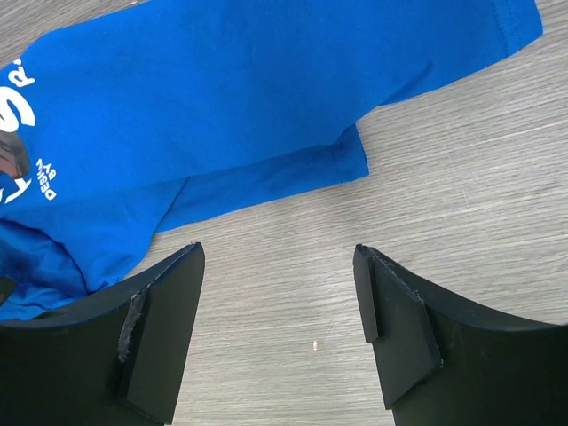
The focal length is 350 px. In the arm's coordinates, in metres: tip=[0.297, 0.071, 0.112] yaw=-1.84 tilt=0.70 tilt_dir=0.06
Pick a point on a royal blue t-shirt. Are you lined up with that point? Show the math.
Royal blue t-shirt: at (156, 115)
Spot straight below the gripper: (318, 210)
Error right in the picture: about -0.099 m
Error up in the picture: about 0.062 m
Picture right, in the arm's axes = (cos(yaw), sin(yaw)) = (cos(-1.84), sin(-1.84)) = (-0.266, -0.964)
Picture up, in the arm's axes = (-sin(yaw), cos(yaw)) = (0.964, -0.266)
Move = error right * picture right + error up * picture up = -0.099 * (-0.266, -0.964) + 0.062 * (0.964, -0.266) = (0.086, 0.079) m
Target = tip + move = (0.297, 0.071) + (0.086, 0.079) = (0.383, 0.150) m
Distance to move = sqrt(0.086^2 + 0.079^2) = 0.117 m
Lined up (within 0.02 m)? 0.117 >= 0.02, so no
